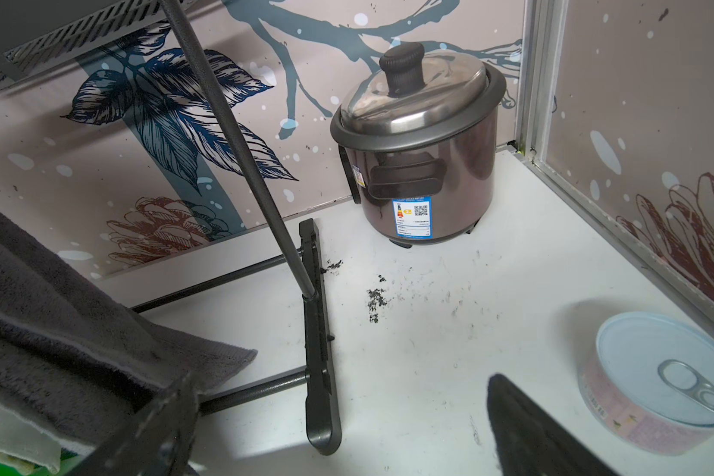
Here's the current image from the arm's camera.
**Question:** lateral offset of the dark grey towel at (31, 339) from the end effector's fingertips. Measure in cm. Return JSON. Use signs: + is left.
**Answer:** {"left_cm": 19.9}

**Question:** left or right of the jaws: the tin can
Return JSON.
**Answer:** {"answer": "right"}

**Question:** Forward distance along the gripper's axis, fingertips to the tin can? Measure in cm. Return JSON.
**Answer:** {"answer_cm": 6.8}

